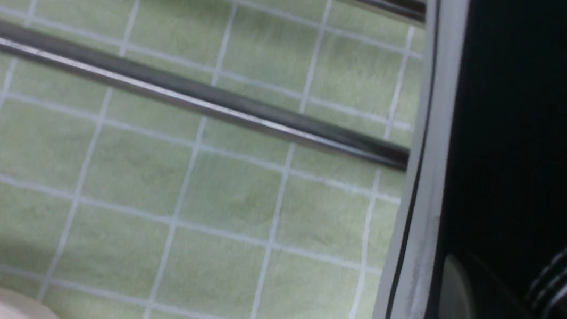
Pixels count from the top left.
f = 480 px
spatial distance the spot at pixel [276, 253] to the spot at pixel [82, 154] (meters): 0.113
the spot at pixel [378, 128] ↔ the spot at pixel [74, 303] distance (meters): 0.183
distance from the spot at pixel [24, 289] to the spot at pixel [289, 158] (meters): 0.149
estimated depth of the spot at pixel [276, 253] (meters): 0.252
